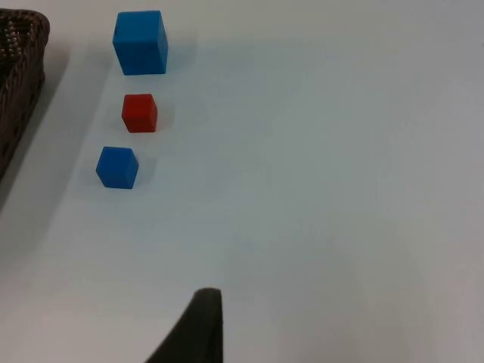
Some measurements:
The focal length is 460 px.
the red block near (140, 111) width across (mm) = 37
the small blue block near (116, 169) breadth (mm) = 42
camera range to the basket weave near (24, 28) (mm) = 498
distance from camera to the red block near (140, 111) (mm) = 479
